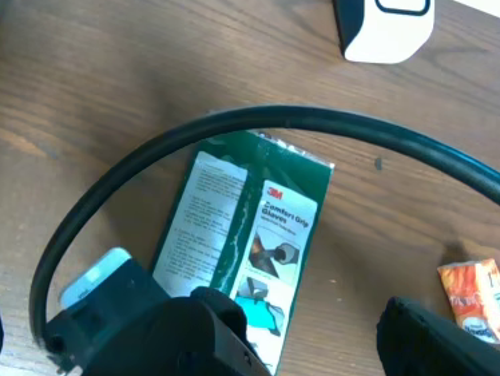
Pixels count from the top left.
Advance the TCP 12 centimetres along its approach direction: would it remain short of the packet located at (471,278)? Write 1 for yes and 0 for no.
1

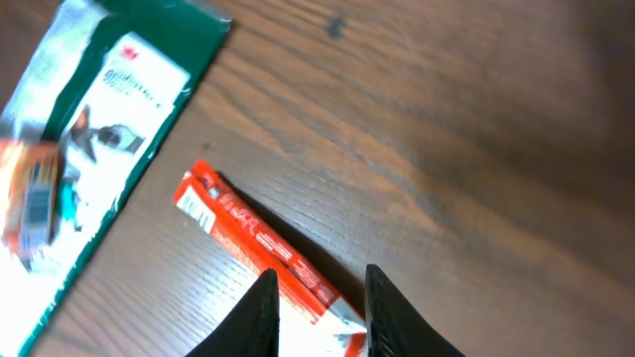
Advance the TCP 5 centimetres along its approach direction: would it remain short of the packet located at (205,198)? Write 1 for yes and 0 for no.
1

